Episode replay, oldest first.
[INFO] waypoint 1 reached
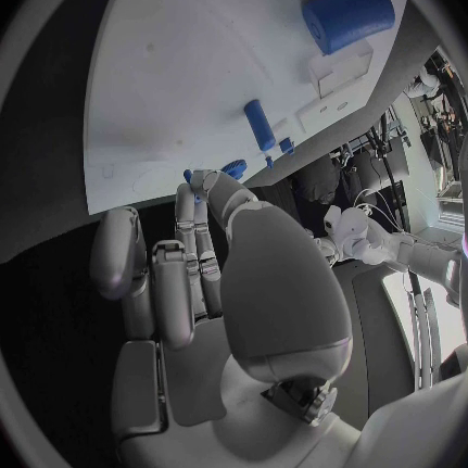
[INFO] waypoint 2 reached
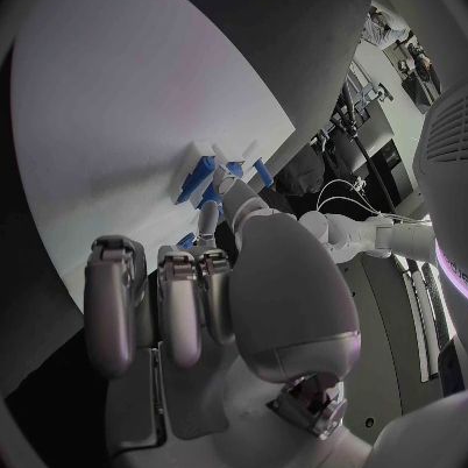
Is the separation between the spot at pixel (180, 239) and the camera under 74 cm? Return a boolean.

True

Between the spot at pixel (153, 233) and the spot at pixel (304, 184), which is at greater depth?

The spot at pixel (304, 184)

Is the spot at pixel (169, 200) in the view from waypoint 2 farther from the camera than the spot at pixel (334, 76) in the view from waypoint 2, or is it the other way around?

The spot at pixel (334, 76) in the view from waypoint 2

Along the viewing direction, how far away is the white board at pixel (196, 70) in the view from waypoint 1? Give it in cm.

About 7 cm

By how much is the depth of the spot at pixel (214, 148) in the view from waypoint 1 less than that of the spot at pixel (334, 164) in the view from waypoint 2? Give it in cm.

204 cm

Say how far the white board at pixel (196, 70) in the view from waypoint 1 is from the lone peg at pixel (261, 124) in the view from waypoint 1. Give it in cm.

About 7 cm

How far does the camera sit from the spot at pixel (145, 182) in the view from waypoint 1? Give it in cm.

About 16 cm

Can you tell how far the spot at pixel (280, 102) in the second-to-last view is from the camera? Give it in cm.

About 14 cm

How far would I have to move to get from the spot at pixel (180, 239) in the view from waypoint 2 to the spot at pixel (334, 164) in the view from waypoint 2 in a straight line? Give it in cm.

About 279 cm

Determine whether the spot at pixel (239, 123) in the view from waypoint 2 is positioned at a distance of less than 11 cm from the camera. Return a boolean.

False

